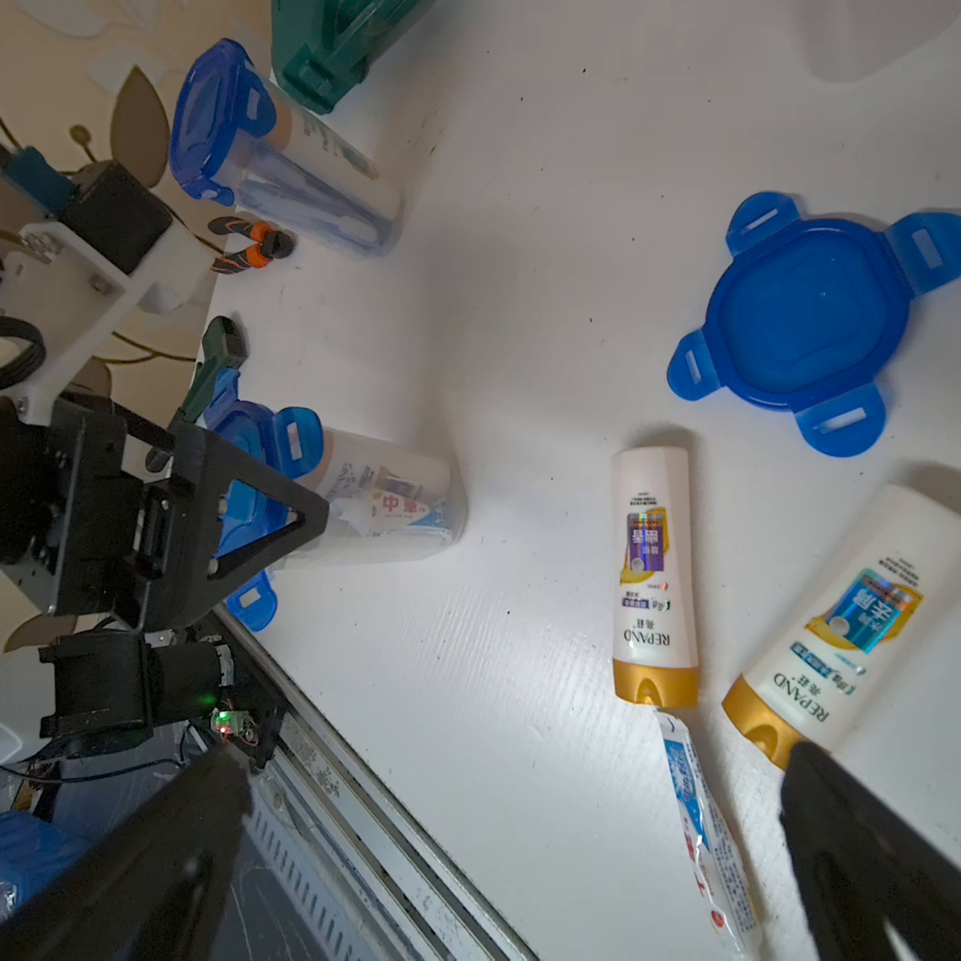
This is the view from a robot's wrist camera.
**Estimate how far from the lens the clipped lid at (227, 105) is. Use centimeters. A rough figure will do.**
about 32 centimeters

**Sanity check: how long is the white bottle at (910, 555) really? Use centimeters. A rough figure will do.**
about 12 centimeters

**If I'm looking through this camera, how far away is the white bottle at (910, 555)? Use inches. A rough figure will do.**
about 8 inches

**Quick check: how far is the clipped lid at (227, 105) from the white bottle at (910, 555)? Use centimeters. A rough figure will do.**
about 42 centimeters

